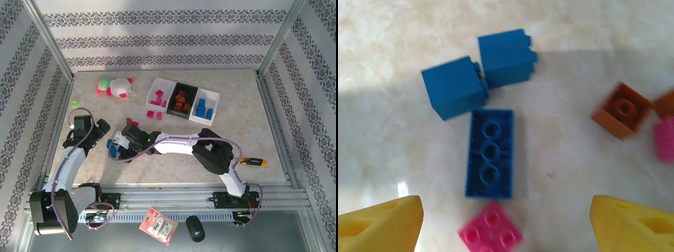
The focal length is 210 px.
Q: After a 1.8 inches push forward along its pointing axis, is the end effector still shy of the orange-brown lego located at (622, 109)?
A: yes
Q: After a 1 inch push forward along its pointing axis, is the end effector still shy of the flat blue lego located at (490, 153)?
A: yes
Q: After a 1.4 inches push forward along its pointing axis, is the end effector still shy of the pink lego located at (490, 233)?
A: no
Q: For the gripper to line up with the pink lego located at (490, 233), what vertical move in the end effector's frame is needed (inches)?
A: 1.8 down
